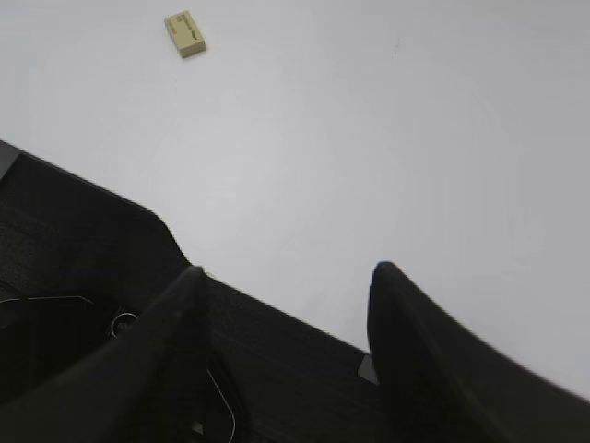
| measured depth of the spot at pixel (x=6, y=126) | 336 millimetres |
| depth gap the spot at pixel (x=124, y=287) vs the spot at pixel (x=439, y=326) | 884 millimetres |
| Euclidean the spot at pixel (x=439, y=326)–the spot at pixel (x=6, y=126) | 355 millimetres |
